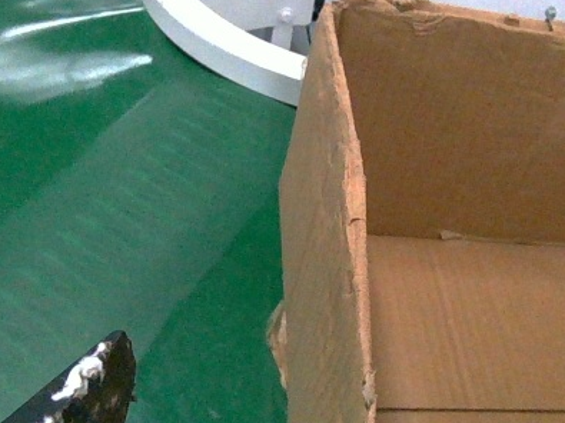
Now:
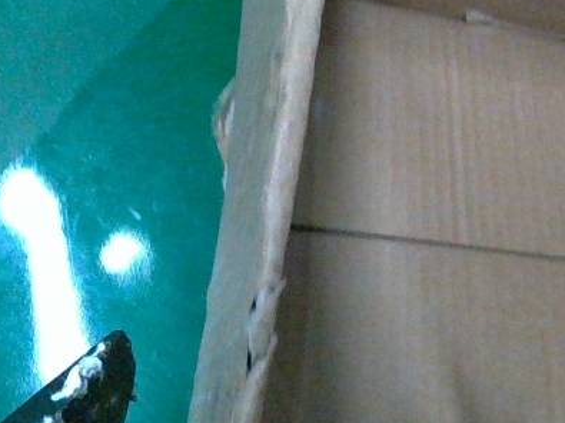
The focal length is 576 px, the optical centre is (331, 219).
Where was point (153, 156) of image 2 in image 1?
[223, 367]
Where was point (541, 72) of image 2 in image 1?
[506, 268]
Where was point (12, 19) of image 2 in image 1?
[112, 278]
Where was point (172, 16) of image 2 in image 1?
[226, 262]
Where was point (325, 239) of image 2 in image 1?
hidden
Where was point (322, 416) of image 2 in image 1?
out of view
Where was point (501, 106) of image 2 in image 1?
[481, 297]
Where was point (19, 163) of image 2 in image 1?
hidden
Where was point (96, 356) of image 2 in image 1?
on the gripper
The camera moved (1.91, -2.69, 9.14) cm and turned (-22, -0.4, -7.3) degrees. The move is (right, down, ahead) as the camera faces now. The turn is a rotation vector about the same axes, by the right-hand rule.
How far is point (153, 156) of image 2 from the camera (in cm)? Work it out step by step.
In image 1: (223, 367)
Lens distortion: small
Without the rotation = (223, 367) rotated by (22, 0.4, 7.3) degrees = (226, 128)
Shift in x = 226 - 153 = 73 px
Pixels from centre = 226 - 331 = -105 px
Depth = (focal length * move right - pixels from centre * move ahead) / shift = (576 * 1.91 - (-105) * 9.14) / 73 = (1100.16 - (-959.7)) / 73 = 2059.86 / 73 = 28.2 cm
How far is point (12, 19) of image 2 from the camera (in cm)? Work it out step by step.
In image 1: (112, 278)
Lens distortion: small
Without the rotation = (112, 278) rotated by (22, 0.4, 7.3) degrees = (115, 23)
Shift in x = 115 - 12 = 103 px
Pixels from centre = 115 - 331 = -216 px
Depth = (focal length * move right - pixels from centre * move ahead) / shift = (576 * 1.91 - (-216) * 9.14) / 103 = (1100.16 - (-1974.24)) / 103 = 3074.4 / 103 = 29.8 cm
